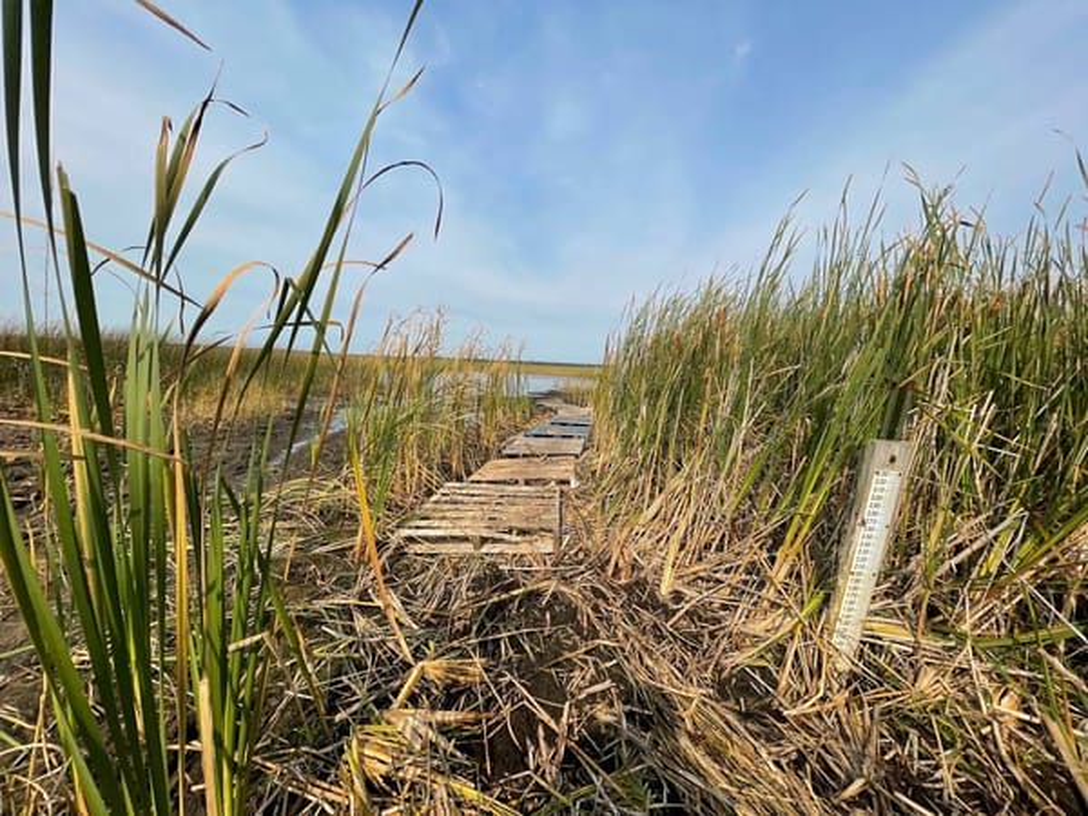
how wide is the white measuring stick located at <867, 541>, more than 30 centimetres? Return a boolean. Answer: false
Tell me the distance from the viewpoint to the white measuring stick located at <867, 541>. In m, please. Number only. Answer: 2.270
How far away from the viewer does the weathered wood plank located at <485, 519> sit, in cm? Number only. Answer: 372.3
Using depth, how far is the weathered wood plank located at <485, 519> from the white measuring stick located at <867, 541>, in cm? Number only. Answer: 223.8
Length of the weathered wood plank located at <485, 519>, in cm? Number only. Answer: 109.1
